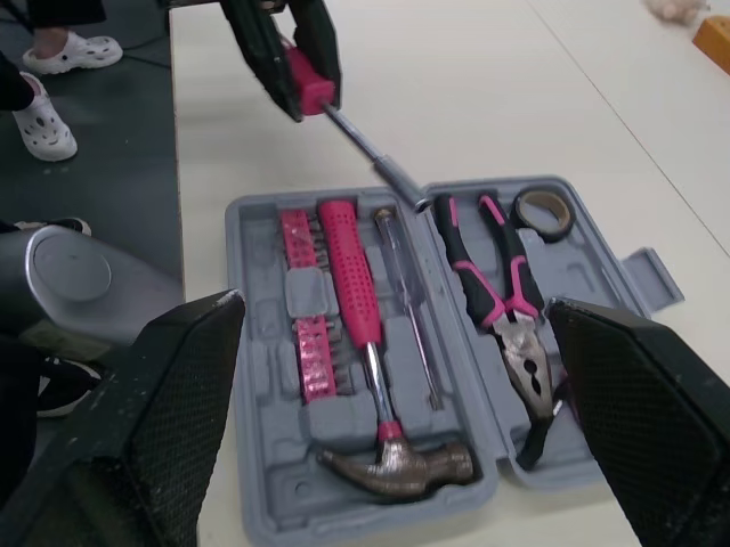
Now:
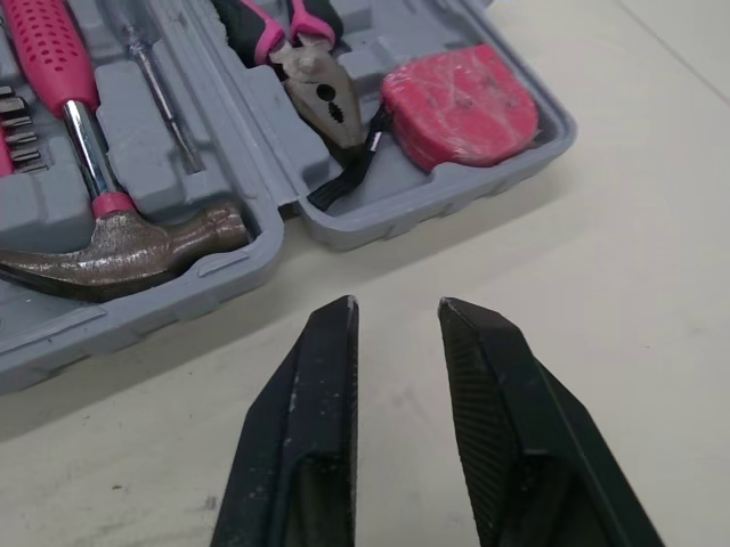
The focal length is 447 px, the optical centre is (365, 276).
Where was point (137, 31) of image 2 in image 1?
[409, 290]
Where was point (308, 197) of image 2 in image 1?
[516, 458]
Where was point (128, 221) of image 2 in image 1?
[402, 447]
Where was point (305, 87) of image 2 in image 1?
[516, 359]
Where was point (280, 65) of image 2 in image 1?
[500, 336]
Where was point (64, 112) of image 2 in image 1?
[366, 351]
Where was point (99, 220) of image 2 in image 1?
[386, 443]
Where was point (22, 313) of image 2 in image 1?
[323, 487]
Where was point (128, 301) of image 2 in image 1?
[403, 511]
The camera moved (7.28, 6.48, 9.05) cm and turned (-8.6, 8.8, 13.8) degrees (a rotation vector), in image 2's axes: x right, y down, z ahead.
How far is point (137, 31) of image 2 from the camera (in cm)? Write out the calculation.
In image 1: (409, 290)
Lens distortion: small
With the camera's turn undone = (409, 290) rotated by (8.6, -8.8, -13.8) degrees = (335, 221)
Disparity in x = 335 - 137 = 198 px
Pixels from centre = 335 - 365 = -30 px
Depth = (focal length * move right - pixels from centre * move ahead) / disparity = (447 * 7.28 - (-30) * 9.05) / 198 = (3254.16 - (-271.5)) / 198 = 3525.66 / 198 = 17.8 cm
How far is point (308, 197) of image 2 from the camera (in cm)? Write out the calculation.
In image 1: (516, 458)
Lens distortion: small
With the camera's turn undone = (516, 458) rotated by (8.6, -8.8, -13.8) degrees = (466, 349)
Disparity in x = 466 - 308 = 158 px
Pixels from centre = 466 - 365 = 101 px
Depth = (focal length * move right - pixels from centre * move ahead) / disparity = (447 * 7.28 - 101 * 9.05) / 158 = (3254.16 - 914.05) / 158 = 2340.11 / 158 = 14.8 cm
